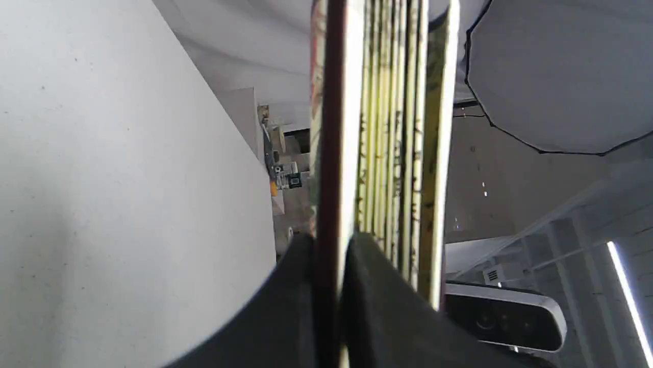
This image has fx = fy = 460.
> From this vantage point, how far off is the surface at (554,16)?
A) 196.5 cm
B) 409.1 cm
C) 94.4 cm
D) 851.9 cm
A
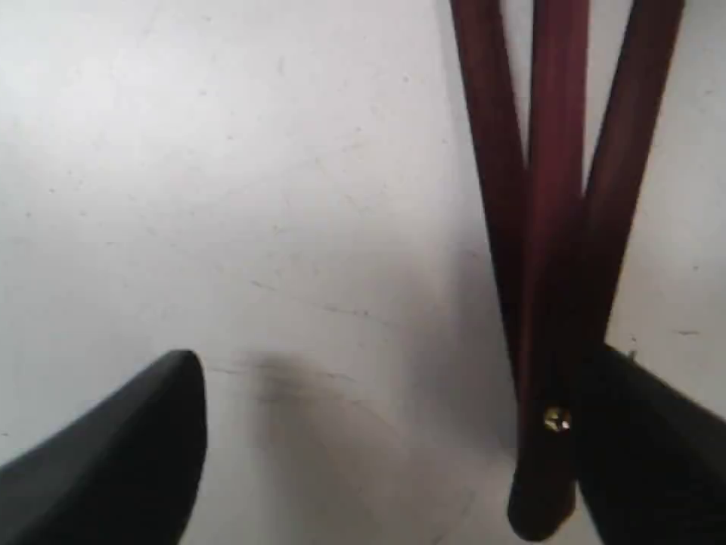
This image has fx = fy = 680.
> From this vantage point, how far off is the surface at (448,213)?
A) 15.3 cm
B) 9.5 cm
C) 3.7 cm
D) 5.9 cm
A
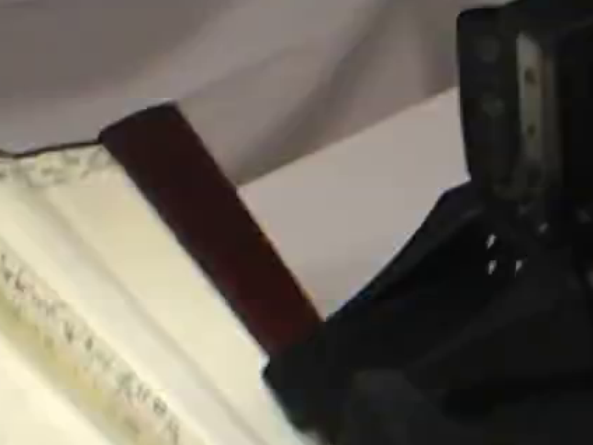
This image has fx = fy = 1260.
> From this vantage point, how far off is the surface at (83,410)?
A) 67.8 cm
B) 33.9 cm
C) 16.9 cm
B
